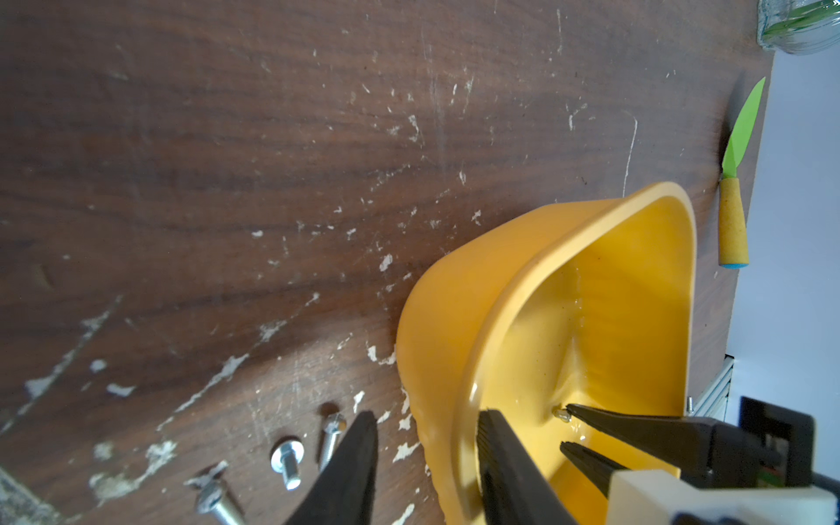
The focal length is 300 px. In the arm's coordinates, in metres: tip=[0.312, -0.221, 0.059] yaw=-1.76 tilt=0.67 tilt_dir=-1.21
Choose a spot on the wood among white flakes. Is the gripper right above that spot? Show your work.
Wood among white flakes: at (386, 263)
Where the gripper would land: (423, 425)
Error right in the image: about 0.010 m (measured parallel to the ground, though from here the point appears left of the landing spot)
Error up in the image: about 0.044 m
Image right, in the arm's axes = (cos(yaw), sin(yaw)) = (cos(-1.76), sin(-1.76)) = (-0.188, -0.982)
Image up, in the arm's axes = (-sin(yaw), cos(yaw)) = (0.982, -0.188)
Move = error right * image right + error up * image up = 0.010 * (-0.188, -0.982) + 0.044 * (0.982, -0.188) = (0.041, -0.018) m
Target = tip + move = (0.312, -0.221) + (0.041, -0.018) = (0.353, -0.239) m
Distance to move = sqrt(0.041^2 + (-0.018)^2) = 0.045 m
Lined up (within 0.02 m)? 0.045 >= 0.02, so no
